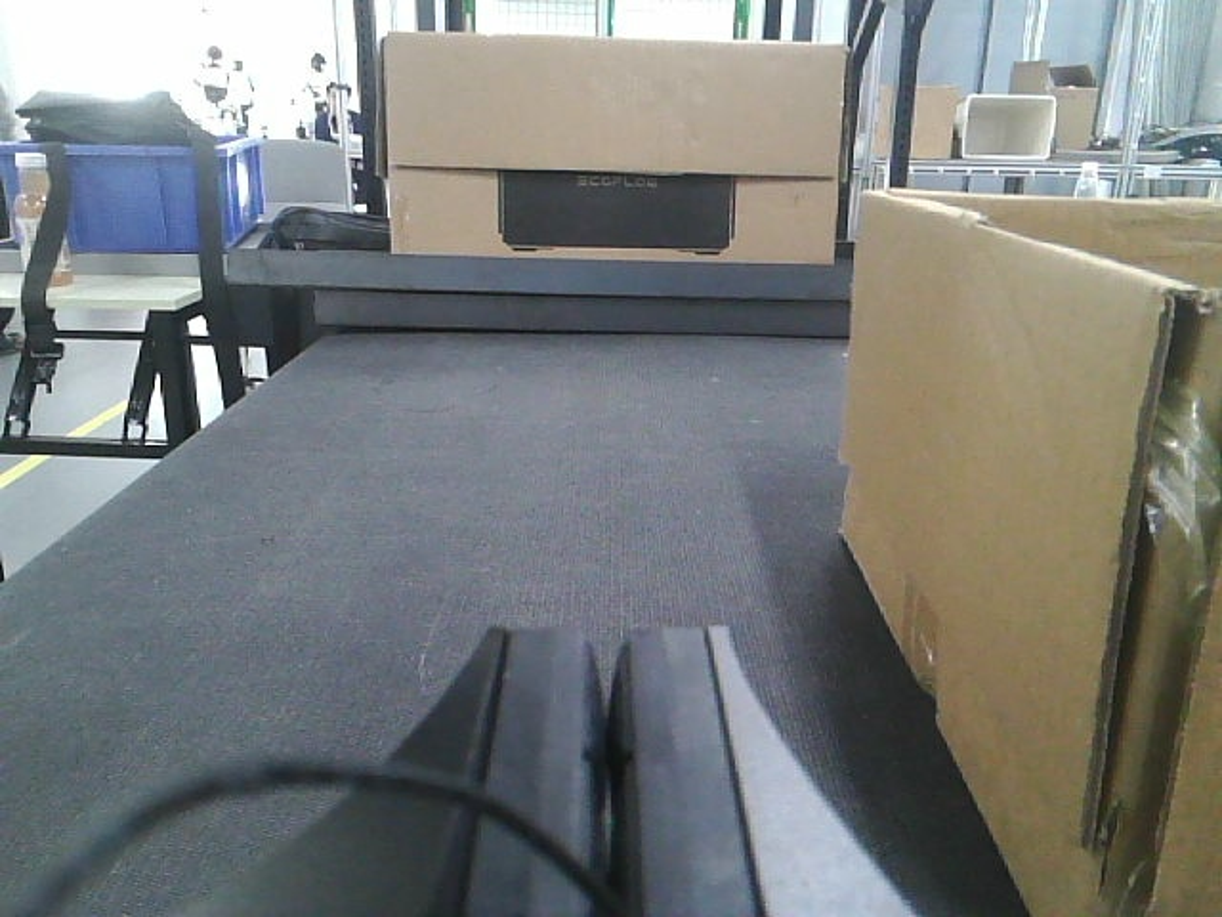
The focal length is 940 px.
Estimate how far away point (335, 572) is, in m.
0.49
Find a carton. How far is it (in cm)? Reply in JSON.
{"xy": [1012, 554], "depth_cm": 28.9}
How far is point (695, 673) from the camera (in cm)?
9.3
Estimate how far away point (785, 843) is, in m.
0.07
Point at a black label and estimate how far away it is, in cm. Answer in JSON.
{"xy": [617, 214], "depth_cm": 96.5}
